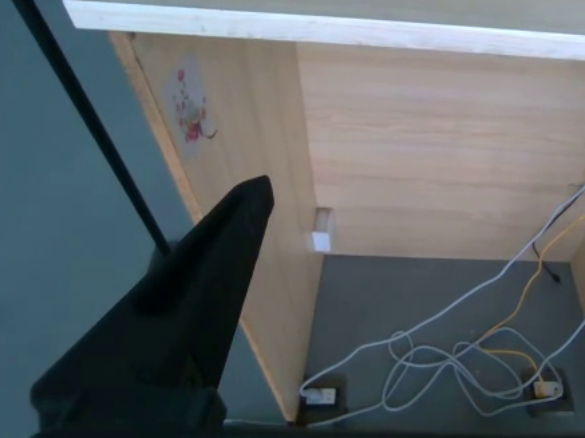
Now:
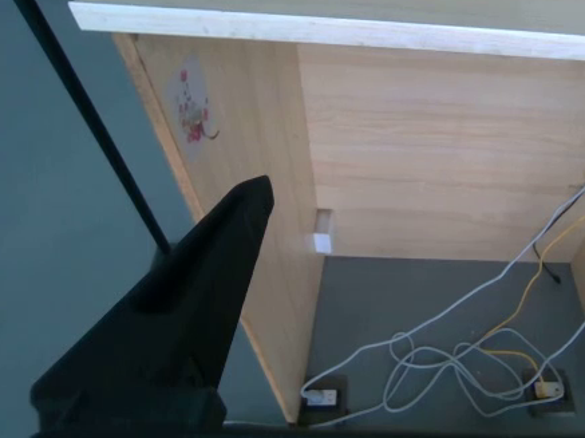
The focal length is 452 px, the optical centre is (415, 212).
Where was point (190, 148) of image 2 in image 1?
[188, 147]
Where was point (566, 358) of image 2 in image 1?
[565, 357]
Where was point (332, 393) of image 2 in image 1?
[331, 391]
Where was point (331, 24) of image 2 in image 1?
[330, 23]
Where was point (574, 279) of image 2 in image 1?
[574, 278]
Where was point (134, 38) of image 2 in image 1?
[130, 36]
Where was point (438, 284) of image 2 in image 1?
[437, 283]
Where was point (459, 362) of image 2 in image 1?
[458, 361]
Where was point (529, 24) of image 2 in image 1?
[530, 24]
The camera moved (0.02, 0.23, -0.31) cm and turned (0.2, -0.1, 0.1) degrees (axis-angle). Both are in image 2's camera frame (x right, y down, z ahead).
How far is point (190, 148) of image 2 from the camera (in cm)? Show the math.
Same point in image 1: (188, 147)
Lens distortion: small
Without the rotation = (188, 147) rotated by (-0.2, 0.1, -0.1) degrees = (189, 149)
Parallax in x = 189 − 190 = -1 px, too small to triangulate
Depth by eye ≈ 42.7 cm
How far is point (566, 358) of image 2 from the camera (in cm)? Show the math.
Same point in image 1: (565, 357)
Lens distortion: small
Without the rotation = (565, 357) rotated by (-0.2, 0.1, -0.1) degrees = (566, 359)
Parallax in y = 359 − 358 = 1 px, too small to triangulate
Depth by eye ≈ 119.9 cm
